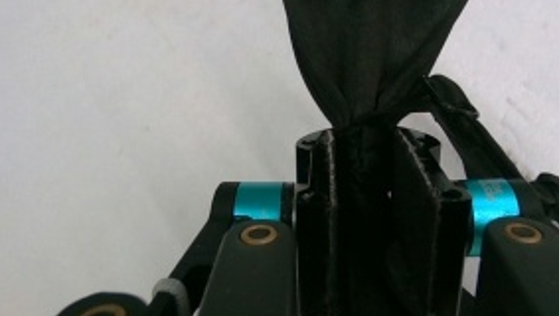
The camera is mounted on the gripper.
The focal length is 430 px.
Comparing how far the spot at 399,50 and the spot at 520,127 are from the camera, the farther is the spot at 520,127.
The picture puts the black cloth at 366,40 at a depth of 10.4 cm.
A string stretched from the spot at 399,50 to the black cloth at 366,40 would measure 0.9 cm.
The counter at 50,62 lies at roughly 22.4 cm from the camera.
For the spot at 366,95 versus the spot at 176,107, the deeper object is the spot at 176,107.
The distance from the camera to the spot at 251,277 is 6.1 cm.
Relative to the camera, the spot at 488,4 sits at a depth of 18.8 cm.
